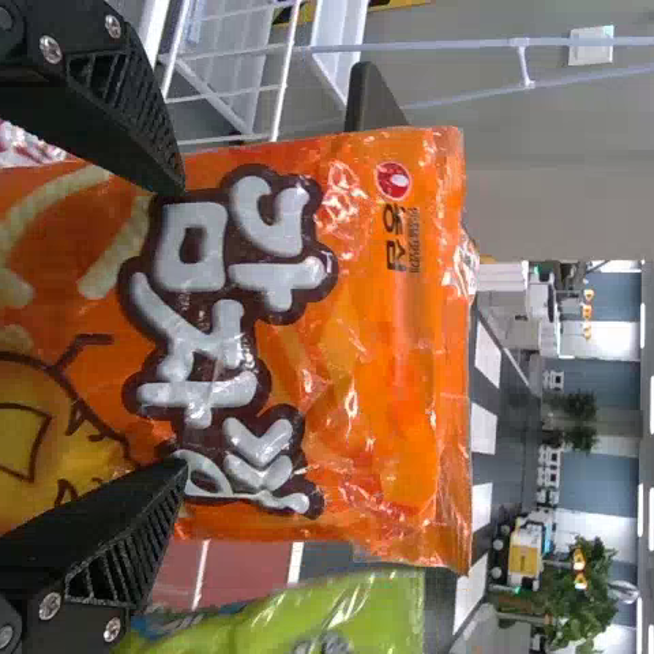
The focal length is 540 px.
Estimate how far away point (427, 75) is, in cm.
162.6
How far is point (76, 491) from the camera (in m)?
0.18
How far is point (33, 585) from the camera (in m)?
0.09
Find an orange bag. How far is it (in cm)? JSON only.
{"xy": [378, 368], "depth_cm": 18.7}
